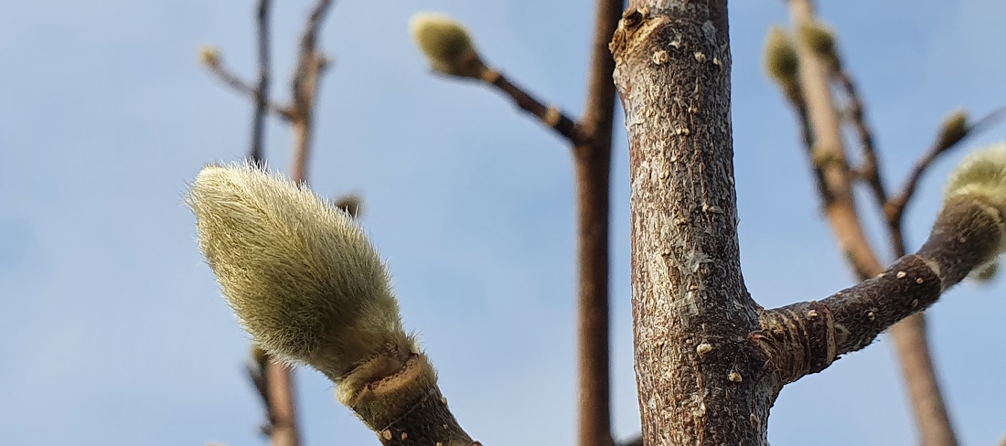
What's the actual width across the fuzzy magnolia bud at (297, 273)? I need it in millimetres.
18 mm
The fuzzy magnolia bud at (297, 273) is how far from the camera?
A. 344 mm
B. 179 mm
B
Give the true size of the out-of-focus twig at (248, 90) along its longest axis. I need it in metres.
0.025 m
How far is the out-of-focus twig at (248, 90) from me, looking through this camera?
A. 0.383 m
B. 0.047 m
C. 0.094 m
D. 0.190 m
A
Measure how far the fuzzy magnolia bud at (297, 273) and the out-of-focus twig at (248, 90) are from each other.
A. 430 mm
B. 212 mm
B
